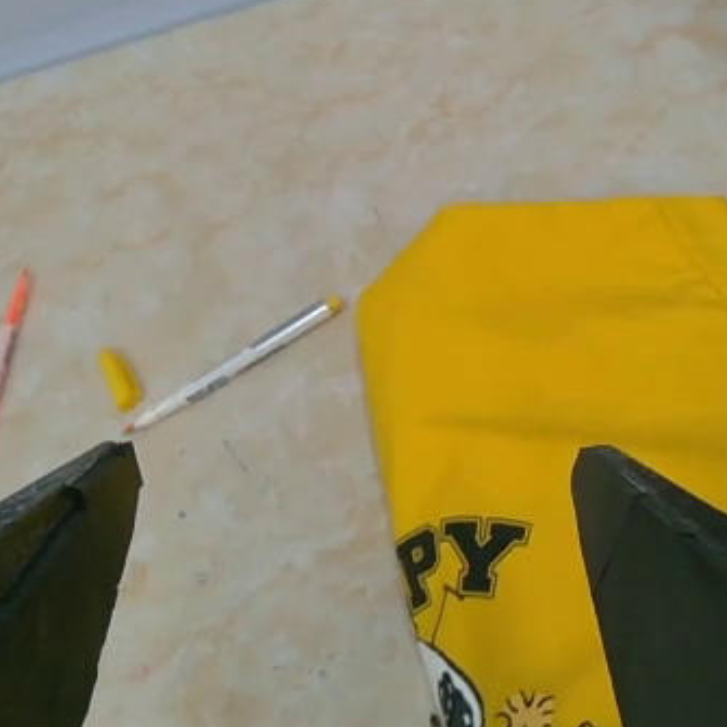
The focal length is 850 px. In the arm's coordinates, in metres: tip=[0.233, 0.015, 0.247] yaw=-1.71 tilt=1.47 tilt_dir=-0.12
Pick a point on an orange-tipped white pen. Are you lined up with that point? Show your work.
Orange-tipped white pen: pixel (3, 348)
Going straight down, the gripper lands at: (486, 692)
Offset right in the image ≈ -0.275 m
Offset up in the image ≈ 0.215 m
Image right, in the arm's axes = (cos(yaw), sin(yaw)) = (cos(-1.71), sin(-1.71)) = (-0.139, -0.990)
Image up, in the arm's axes = (-sin(yaw), cos(yaw)) = (0.990, -0.139)
Move = offset right × image right + offset up × image up = -0.275 × (-0.139, -0.990) + 0.215 × (0.990, -0.139) = (0.251, 0.242) m
Target = tip + move = (0.233, 0.015) + (0.251, 0.242) = (0.484, 0.257) m
Distance to move = √(0.251² + 0.242²) = 0.349 m
Lined up (within 0.02 m)? 0.349 ≥ 0.02, so no
